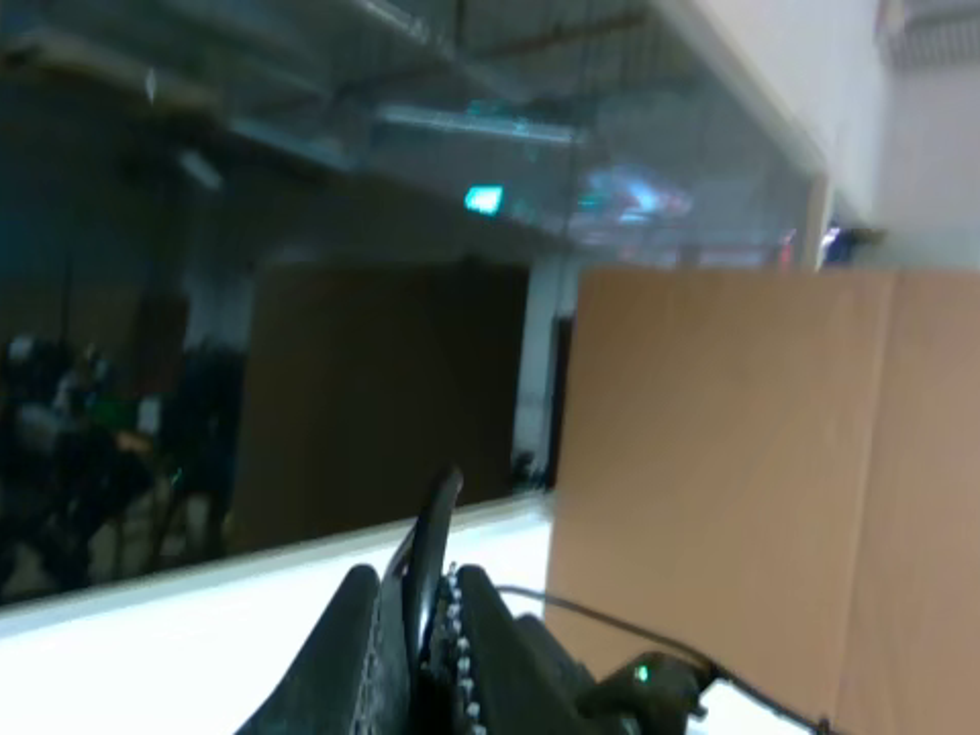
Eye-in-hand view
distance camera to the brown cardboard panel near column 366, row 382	81.6 cm
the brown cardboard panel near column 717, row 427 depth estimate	91.1 cm
